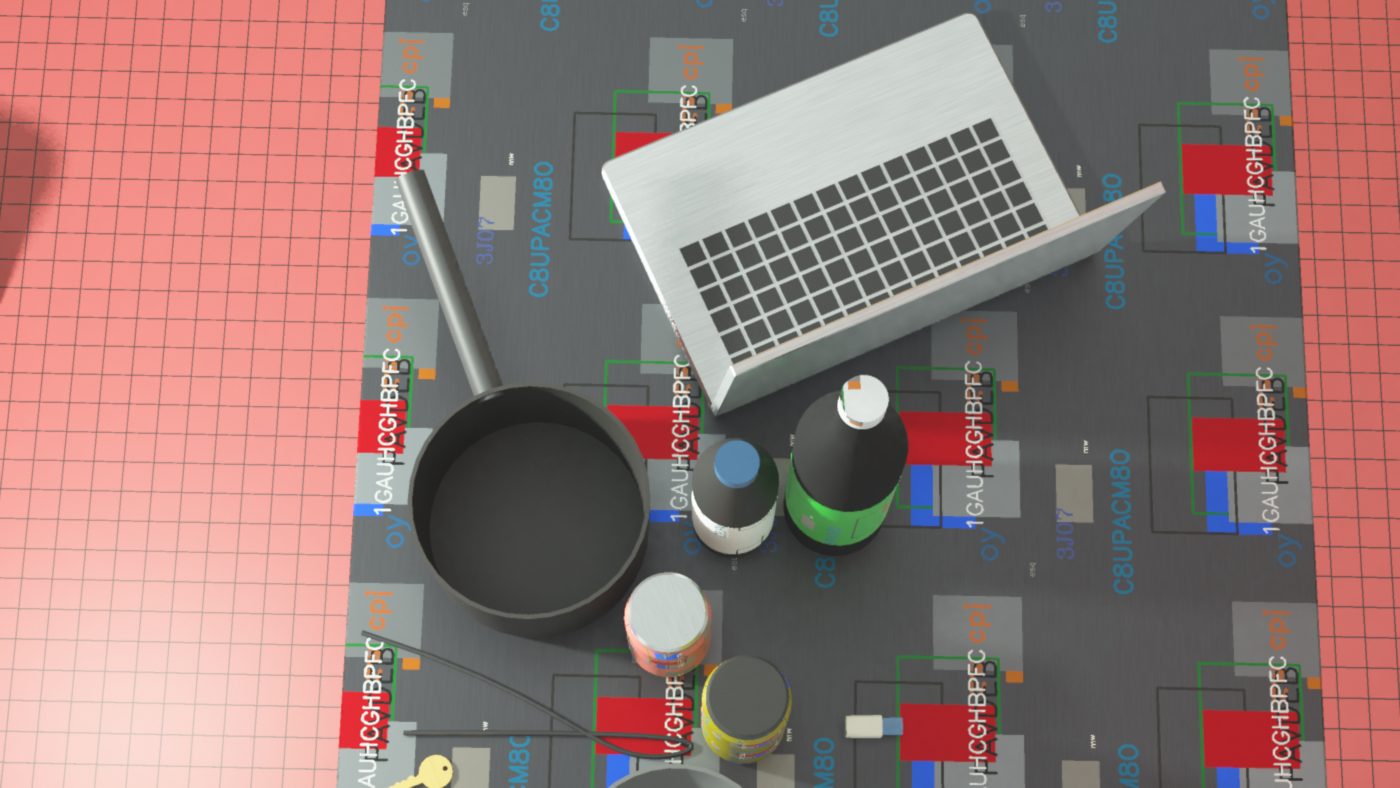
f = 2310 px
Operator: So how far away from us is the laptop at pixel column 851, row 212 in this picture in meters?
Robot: Maybe 1.76 m.
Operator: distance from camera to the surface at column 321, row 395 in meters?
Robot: 2.64 m or so.
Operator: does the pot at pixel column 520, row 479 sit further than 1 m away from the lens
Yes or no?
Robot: Yes
